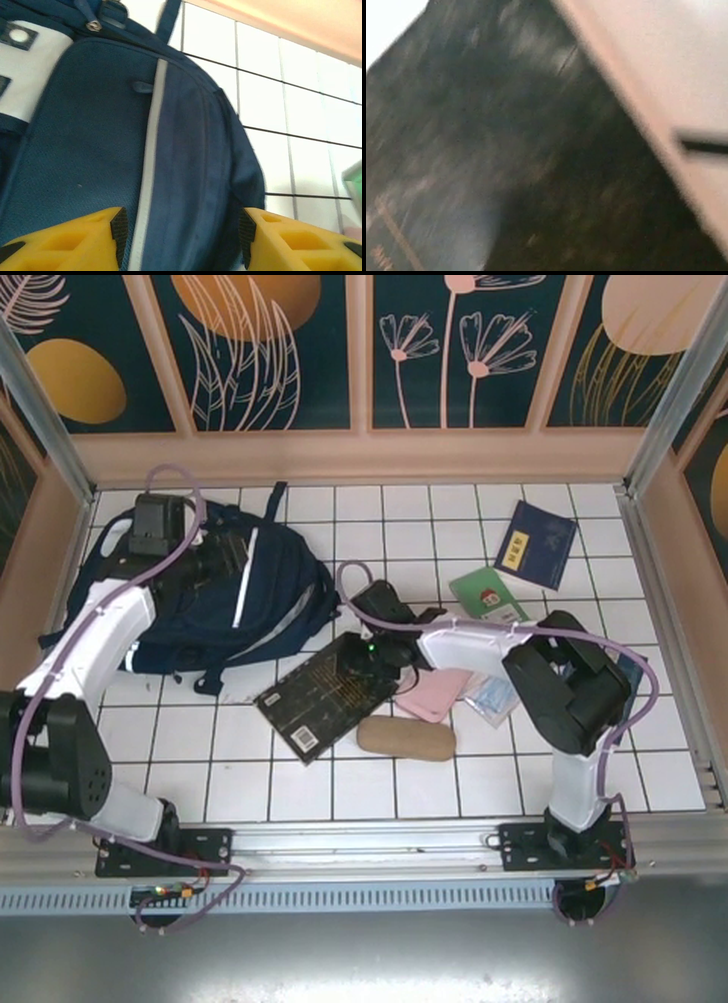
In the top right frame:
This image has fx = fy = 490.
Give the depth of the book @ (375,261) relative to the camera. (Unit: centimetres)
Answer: ~10 cm.
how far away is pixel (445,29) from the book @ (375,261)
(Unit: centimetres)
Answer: ~5 cm.
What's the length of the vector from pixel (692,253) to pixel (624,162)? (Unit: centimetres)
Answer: ~2 cm.
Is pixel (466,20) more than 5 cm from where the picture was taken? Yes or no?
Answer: Yes.
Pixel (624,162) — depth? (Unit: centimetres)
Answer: ~9 cm.
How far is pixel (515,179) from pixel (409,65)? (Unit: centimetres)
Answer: ~3 cm.
